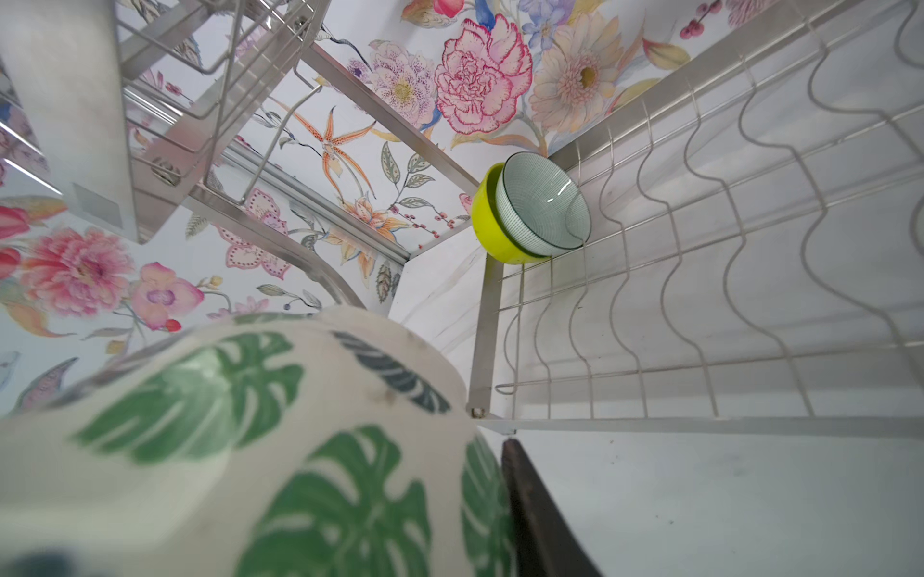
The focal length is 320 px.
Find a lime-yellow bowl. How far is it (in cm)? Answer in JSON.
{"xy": [495, 241], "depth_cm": 32.8}
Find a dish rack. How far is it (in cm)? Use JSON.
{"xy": [733, 309], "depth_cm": 23.0}
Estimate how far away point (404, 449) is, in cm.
6.1
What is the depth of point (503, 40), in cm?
40.2
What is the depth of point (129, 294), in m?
0.521
